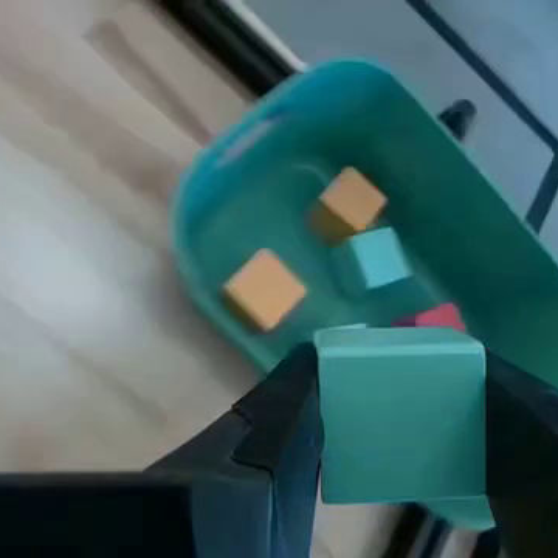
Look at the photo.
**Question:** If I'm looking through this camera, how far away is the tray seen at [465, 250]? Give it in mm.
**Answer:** Roughly 300 mm from the viewpoint.

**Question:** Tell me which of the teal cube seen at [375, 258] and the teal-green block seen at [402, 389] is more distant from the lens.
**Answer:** The teal cube is further.

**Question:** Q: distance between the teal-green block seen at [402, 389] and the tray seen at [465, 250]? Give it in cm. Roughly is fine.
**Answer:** They're about 22 cm apart.

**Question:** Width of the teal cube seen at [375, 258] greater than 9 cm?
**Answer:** no

